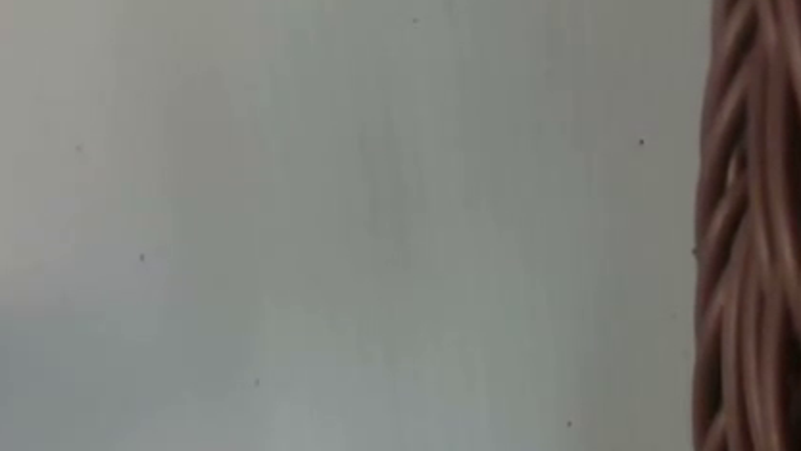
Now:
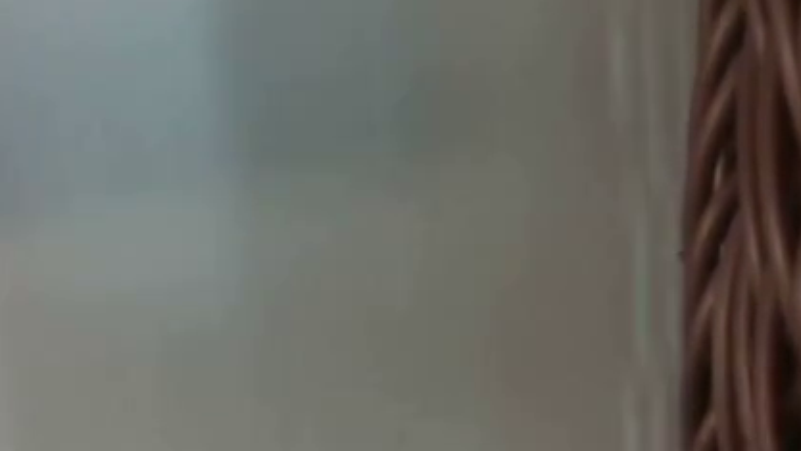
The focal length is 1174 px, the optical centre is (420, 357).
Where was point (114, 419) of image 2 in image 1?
out of view
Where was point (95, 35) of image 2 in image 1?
out of view
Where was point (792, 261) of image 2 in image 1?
moved
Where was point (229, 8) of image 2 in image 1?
out of view
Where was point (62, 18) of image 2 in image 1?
out of view
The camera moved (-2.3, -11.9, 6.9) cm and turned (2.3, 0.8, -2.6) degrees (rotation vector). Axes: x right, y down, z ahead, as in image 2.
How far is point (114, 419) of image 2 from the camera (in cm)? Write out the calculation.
In image 1: out of view, so can't triangulate
Depth by eye ≈ 13.2 cm
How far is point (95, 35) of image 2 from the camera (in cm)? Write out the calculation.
In image 1: out of view, so can't triangulate
Depth by eye ≈ 12.6 cm
